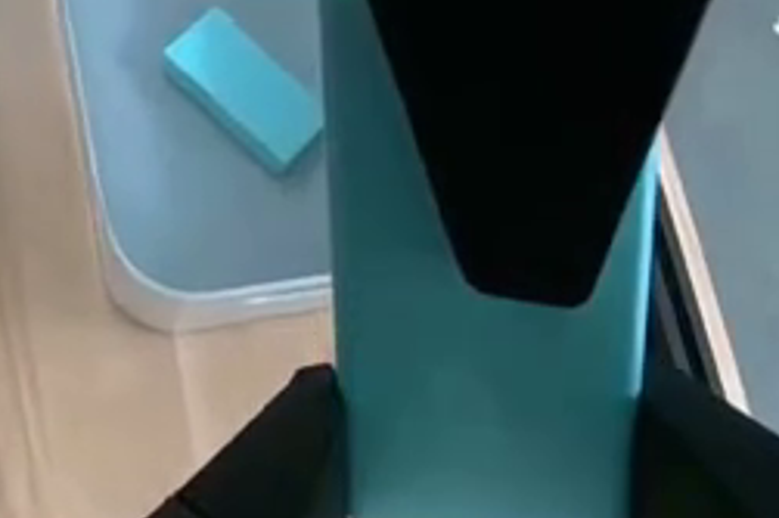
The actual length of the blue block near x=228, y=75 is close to 6.2 cm.
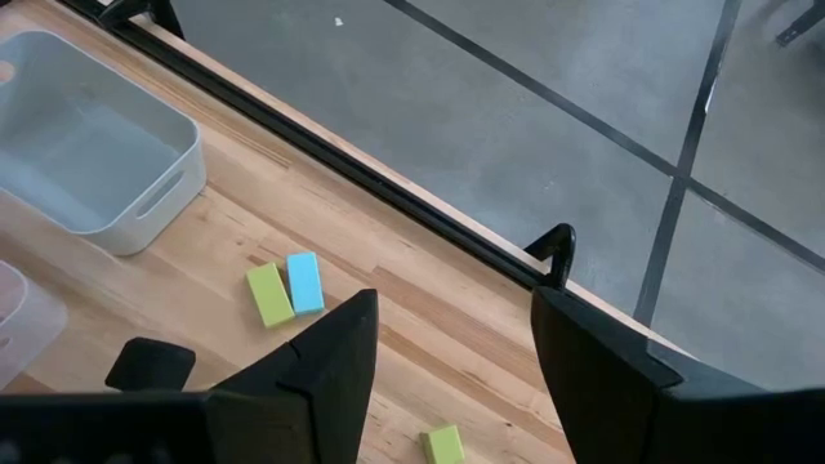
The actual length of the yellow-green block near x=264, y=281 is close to 6.0 cm.
